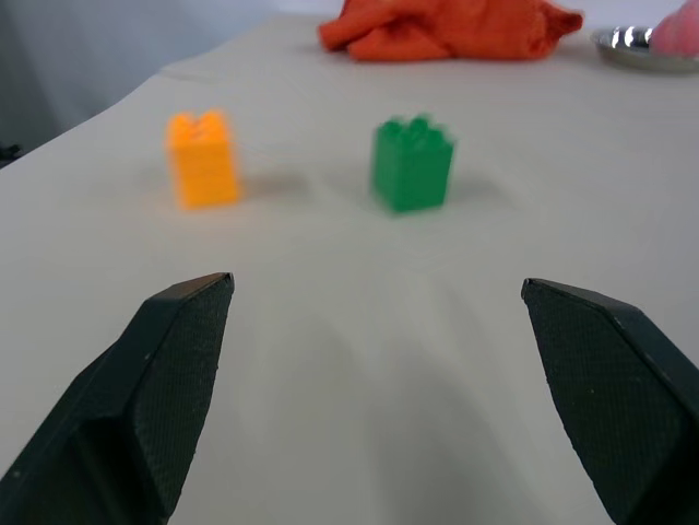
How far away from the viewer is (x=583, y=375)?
78mm

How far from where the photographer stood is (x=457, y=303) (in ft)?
0.523

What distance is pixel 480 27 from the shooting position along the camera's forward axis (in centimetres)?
46.9

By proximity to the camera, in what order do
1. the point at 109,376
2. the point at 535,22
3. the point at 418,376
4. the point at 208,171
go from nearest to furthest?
the point at 109,376 < the point at 418,376 < the point at 208,171 < the point at 535,22

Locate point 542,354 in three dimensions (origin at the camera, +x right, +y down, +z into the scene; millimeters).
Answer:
(43, 20, 95)

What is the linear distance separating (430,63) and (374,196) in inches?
11.72

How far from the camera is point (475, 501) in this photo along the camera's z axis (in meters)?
0.103

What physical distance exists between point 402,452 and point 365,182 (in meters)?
0.157

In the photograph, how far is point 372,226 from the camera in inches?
8.05

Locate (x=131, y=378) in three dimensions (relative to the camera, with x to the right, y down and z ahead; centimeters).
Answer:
(-3.1, 1.6, 6.1)

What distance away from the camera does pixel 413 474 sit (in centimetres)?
11.0

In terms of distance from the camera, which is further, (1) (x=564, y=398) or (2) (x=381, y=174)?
(2) (x=381, y=174)

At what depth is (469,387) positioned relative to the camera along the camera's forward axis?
0.129m

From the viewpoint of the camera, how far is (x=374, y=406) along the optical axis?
0.411ft

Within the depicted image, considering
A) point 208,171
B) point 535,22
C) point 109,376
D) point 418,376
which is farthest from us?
point 535,22

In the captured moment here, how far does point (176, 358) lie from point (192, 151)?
158 millimetres

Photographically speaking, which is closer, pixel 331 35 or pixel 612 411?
pixel 612 411

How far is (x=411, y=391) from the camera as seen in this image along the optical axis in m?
0.129

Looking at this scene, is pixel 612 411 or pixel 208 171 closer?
pixel 612 411

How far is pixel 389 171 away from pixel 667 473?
0.172m

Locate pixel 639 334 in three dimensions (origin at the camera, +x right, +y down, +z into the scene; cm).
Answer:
(4.7, 1.1, 6.9)

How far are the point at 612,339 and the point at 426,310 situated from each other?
3.46 inches

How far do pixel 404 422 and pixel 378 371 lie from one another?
0.063 feet
